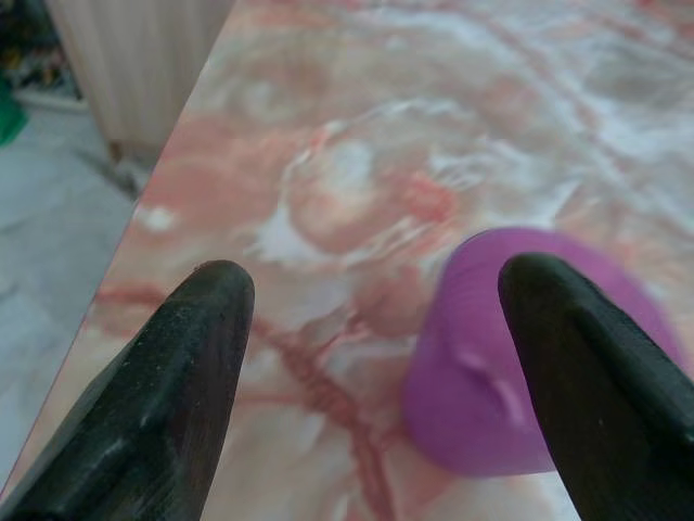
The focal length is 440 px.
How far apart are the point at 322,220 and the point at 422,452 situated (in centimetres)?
12.6

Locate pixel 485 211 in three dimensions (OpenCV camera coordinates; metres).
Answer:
(0.082, -0.029, 0.263)

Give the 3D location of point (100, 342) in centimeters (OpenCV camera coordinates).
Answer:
(-10.2, 3.4, 18.1)

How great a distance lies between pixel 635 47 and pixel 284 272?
1.456ft

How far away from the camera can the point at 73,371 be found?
170 millimetres

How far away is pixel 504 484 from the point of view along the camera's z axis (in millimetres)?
169

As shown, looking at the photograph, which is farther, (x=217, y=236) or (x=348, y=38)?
(x=348, y=38)

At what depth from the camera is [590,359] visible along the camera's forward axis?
0.068m

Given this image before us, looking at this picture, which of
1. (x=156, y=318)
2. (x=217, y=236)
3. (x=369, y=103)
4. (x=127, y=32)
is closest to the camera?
(x=156, y=318)

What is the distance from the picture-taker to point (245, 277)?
0.099 meters

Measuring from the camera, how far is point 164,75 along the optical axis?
3.168 ft

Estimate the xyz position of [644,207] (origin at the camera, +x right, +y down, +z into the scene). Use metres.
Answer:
(0.194, -0.034, 0.285)

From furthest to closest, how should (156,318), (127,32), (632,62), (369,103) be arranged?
(127,32) → (632,62) → (369,103) → (156,318)

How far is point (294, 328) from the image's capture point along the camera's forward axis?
0.199 metres

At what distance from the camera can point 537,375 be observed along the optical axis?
87mm

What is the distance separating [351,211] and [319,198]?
0.066ft

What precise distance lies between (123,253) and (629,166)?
0.329 metres

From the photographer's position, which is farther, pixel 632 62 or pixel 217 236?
pixel 632 62

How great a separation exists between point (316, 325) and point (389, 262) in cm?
5.4

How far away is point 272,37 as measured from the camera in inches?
13.65

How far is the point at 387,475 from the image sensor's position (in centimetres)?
16.7

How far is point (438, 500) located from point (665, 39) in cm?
52.9

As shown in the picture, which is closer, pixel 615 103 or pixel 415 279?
pixel 415 279
